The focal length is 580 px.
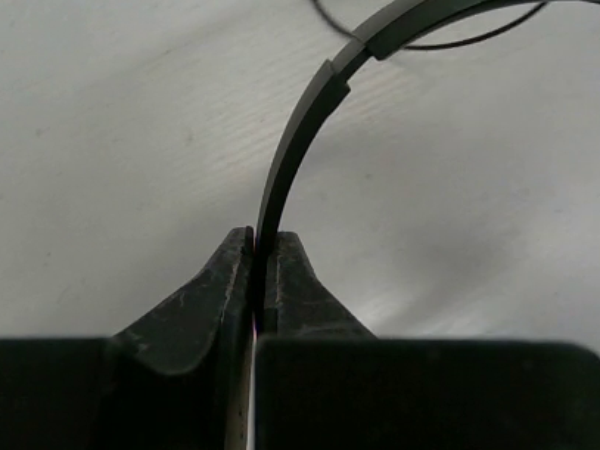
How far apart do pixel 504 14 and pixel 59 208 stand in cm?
24.0

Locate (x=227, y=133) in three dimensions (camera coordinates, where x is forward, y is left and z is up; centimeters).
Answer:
(27.6, 3.5, 4.4)

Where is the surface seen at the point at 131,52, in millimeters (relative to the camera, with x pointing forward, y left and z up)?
(270, 81, 83)

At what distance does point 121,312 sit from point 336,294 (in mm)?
103

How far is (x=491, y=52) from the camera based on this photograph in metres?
0.29

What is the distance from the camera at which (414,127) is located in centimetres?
28.6

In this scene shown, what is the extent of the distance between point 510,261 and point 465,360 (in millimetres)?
276

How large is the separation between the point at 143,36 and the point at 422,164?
149 millimetres

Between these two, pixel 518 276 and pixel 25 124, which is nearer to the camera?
pixel 25 124

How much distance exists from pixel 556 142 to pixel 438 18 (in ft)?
0.70

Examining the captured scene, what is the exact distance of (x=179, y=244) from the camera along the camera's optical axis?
276 mm

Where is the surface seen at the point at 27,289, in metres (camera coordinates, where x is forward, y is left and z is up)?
(0.270, 0.128, -0.030)

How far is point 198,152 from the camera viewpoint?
0.28 meters

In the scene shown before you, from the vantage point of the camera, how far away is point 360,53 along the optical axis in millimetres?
111

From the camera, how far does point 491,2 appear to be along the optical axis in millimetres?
107

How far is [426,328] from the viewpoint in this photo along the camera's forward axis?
0.951 ft

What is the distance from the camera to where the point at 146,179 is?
273 millimetres

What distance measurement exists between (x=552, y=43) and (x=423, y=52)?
68 mm

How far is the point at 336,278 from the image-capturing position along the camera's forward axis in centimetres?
28.4

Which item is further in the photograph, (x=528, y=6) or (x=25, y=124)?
(x=528, y=6)

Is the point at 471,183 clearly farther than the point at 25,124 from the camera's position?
Yes
